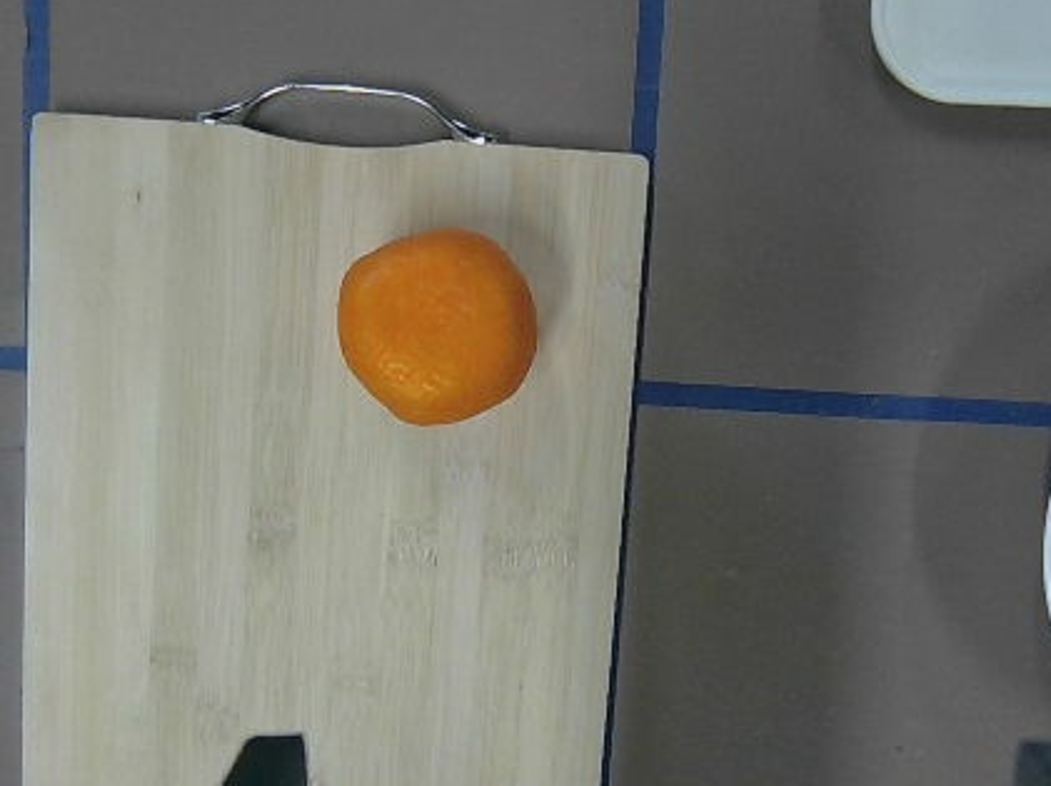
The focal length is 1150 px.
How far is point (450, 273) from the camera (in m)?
0.41
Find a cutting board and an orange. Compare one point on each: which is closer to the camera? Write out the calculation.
Cutting board: at (218, 635), depth ≈ 47.7 cm
Orange: at (438, 325), depth ≈ 40.8 cm
Compare the depths: 40.8 < 47.7
Answer: orange
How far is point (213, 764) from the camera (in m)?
0.48
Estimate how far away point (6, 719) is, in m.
0.50
